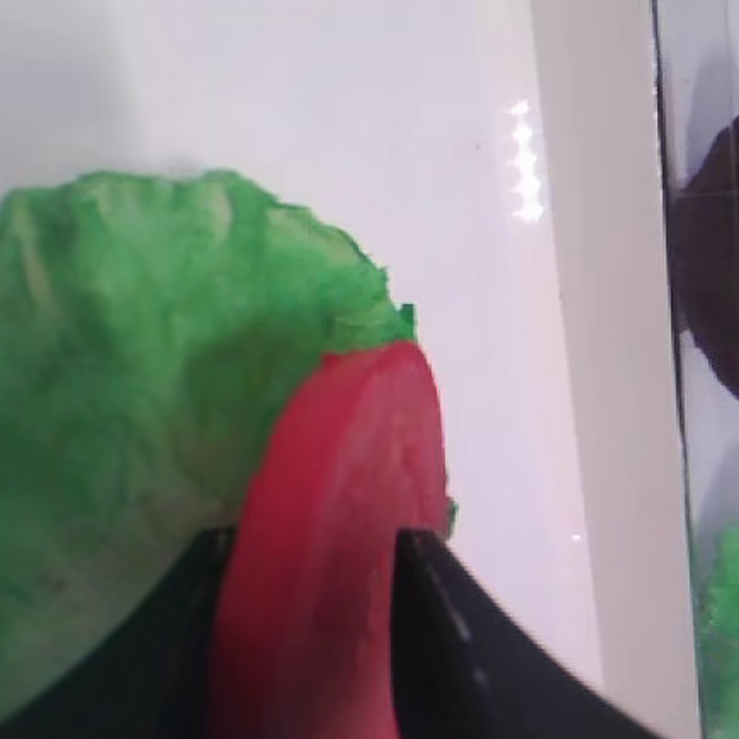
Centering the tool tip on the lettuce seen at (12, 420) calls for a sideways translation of 4.1 cm left.
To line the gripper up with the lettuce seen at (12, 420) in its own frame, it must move 2.4 cm up.
